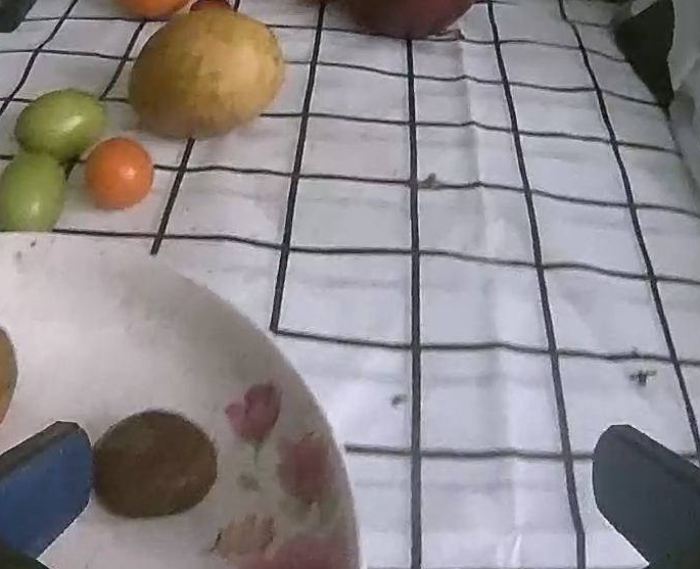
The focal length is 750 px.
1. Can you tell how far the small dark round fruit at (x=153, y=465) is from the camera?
Maybe 7.4 in.
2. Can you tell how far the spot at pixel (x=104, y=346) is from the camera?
Maybe 8.9 in.
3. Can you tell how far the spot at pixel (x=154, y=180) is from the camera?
Maybe 11.8 in.
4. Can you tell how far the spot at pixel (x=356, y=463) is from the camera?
Maybe 8.7 in.
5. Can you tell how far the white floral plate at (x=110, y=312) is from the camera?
Maybe 9.0 in.
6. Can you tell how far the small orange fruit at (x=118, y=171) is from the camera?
Maybe 10.8 in.
